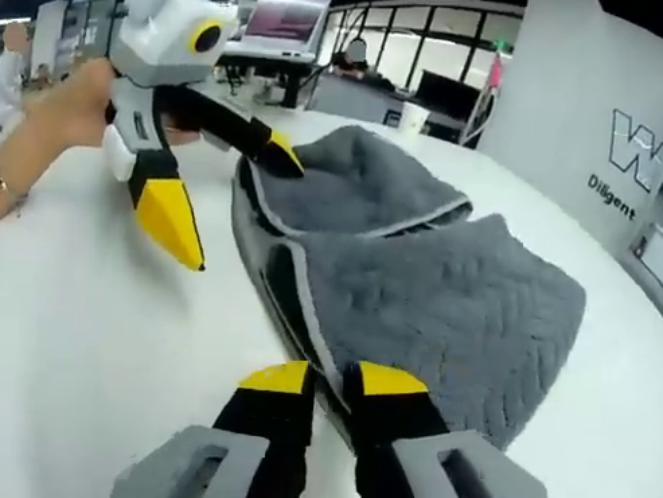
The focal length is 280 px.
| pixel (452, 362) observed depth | 14.5 centimetres. |
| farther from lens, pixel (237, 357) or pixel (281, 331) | Pixel (281, 331). |
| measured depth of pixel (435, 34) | 318.5 centimetres. |
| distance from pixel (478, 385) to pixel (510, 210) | 42.9 centimetres. |
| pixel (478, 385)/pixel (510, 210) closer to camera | Pixel (478, 385). |
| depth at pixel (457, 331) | 15.6 centimetres. |
